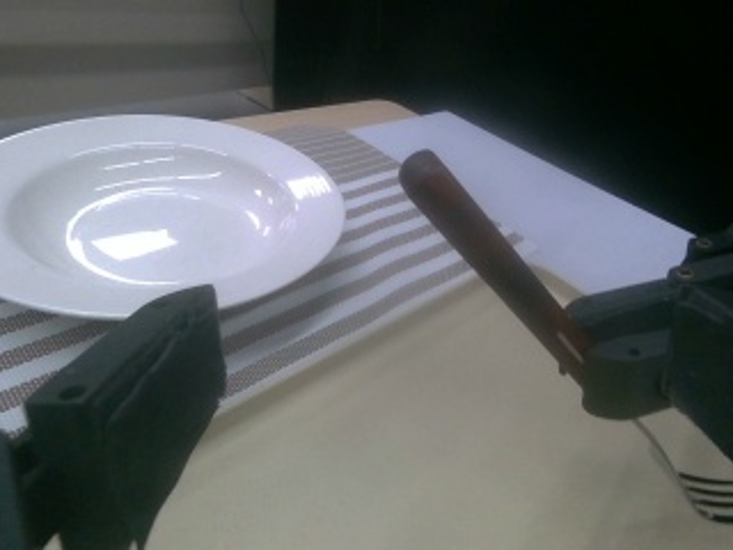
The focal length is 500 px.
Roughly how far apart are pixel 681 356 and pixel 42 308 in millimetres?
227

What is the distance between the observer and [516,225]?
40.4 centimetres

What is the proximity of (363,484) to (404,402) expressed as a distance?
0.158 ft

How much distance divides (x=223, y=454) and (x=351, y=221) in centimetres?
20.3

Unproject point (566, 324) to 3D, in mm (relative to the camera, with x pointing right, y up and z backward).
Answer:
(53, -13, -128)

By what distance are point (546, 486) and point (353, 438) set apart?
0.291 feet

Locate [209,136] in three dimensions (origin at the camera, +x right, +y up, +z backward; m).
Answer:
(-0.113, 0.100, -0.362)

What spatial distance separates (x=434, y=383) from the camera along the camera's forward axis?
0.253 metres

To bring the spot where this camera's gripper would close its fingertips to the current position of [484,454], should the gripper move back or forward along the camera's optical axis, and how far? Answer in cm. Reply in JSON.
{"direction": "forward", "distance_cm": 11.3}

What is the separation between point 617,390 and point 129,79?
5.092ft

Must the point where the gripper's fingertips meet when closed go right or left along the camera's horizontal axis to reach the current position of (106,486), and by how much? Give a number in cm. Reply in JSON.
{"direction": "left", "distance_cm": 4.7}

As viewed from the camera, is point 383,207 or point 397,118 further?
point 397,118

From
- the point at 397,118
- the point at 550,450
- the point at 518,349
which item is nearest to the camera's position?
the point at 550,450

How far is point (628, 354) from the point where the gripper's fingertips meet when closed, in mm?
57

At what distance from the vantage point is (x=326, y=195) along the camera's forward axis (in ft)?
1.063

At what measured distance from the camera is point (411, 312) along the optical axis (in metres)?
0.280

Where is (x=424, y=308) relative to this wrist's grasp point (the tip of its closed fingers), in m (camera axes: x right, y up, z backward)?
(0.018, -0.013, -0.176)

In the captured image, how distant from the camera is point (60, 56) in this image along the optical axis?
4.102ft

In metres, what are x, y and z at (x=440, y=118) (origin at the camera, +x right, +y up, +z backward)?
(0.088, 0.185, -0.579)

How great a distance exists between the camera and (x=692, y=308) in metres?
0.079

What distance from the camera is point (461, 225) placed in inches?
4.22

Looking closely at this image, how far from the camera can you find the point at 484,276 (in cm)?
11.6

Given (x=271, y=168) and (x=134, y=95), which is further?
(x=134, y=95)

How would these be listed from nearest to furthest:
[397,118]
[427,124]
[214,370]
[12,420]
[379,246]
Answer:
1. [214,370]
2. [12,420]
3. [379,246]
4. [427,124]
5. [397,118]

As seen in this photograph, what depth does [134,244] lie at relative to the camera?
0.296 meters

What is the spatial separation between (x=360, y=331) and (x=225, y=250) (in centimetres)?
9.7

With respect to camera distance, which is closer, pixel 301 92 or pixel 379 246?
pixel 379 246
